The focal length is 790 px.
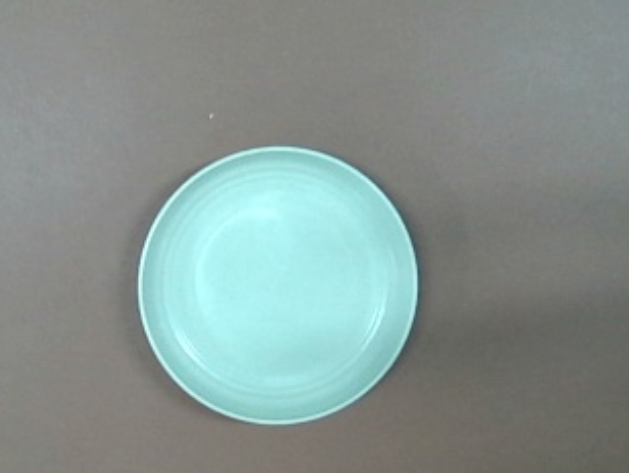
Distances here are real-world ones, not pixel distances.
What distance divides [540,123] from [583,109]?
0.028 meters

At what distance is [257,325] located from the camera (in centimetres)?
53.3

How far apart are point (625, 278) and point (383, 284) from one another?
162 millimetres

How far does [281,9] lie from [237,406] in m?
0.261

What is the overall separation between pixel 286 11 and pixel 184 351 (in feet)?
0.760

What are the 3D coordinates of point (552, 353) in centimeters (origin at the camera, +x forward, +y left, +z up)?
(55.3, -16.0, -8.1)

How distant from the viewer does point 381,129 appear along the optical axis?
536 millimetres

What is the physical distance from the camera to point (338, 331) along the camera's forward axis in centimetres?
53.6

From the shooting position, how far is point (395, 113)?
1.757 ft

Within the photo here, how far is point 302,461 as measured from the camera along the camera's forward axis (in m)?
0.545

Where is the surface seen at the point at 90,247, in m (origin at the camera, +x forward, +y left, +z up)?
(0.524, 0.152, -0.008)

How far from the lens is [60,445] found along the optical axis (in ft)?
1.733

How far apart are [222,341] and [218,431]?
2.56 inches

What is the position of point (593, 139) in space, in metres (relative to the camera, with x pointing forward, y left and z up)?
(0.545, -0.178, 0.061)

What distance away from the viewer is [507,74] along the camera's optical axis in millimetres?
538

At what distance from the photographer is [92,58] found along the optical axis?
51.4cm

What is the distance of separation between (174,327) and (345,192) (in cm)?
14.4

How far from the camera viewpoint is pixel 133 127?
0.521 meters
